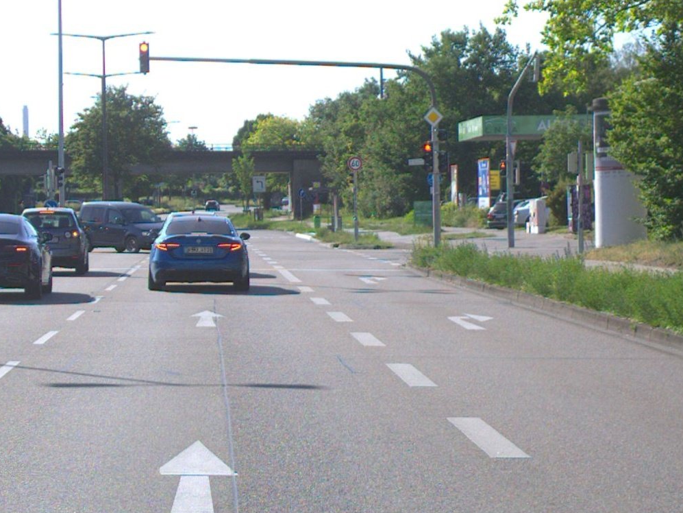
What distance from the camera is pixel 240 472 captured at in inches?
540

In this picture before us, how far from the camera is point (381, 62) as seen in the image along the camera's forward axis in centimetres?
6385

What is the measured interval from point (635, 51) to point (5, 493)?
42.9 meters

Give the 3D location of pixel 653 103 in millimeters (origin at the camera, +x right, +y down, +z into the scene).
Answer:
(7280, -3533, 55251)

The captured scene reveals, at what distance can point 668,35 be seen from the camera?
53.8m

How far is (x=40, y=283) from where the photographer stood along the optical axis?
39.1 metres

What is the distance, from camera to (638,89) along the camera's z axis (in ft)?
188

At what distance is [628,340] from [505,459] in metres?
13.7

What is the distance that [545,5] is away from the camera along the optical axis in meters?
50.5

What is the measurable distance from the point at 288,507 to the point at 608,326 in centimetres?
1979

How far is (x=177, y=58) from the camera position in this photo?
6372cm

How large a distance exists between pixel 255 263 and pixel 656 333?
15709 millimetres

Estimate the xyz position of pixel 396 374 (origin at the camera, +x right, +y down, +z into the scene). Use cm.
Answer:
(52, 109, 2203)

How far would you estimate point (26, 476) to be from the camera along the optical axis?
43.5ft

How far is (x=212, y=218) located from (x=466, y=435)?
27.9 m

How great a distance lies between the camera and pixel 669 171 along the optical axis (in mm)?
55055

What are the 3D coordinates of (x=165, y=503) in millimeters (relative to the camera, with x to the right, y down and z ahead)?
(-913, 1271, 12172)
